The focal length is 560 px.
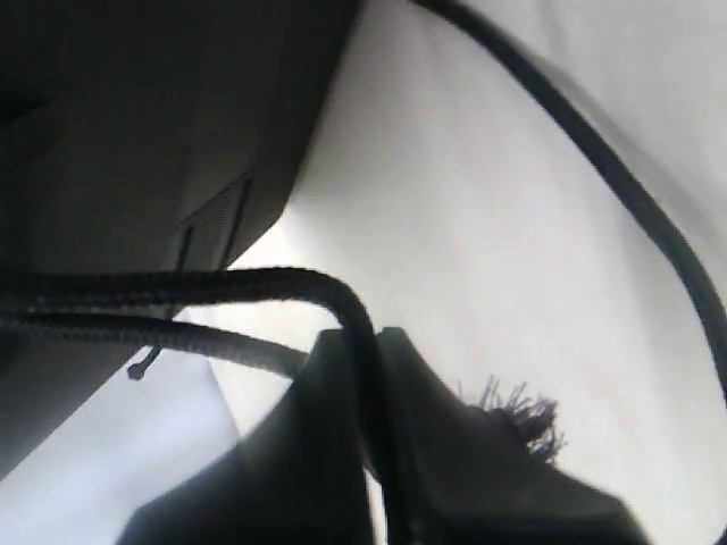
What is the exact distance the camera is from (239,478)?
0.064 m

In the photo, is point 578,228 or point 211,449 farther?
point 211,449

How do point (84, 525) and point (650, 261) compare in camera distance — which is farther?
point (84, 525)

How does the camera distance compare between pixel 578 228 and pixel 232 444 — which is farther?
pixel 232 444

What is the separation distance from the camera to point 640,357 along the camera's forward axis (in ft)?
0.669

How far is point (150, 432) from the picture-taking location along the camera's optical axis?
48.2 cm

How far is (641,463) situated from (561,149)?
13.0cm

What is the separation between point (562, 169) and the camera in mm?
196

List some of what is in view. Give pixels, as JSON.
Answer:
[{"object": "frayed tuft", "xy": [526, 416]}, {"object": "case", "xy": [148, 112]}, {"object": "black cord", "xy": [262, 283]}]

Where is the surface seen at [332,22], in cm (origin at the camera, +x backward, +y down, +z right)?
(-22.5, -9.0, -1.2)

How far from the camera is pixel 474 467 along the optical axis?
0.065 m

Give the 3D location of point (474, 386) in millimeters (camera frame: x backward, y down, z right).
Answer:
(-277, 69, 56)

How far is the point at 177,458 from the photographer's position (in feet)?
1.623

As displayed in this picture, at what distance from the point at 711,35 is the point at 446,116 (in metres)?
0.093

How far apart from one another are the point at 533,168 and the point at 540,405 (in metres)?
0.111

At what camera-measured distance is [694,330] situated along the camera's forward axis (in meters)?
0.186

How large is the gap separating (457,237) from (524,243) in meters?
0.033

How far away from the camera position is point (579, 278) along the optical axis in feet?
0.684
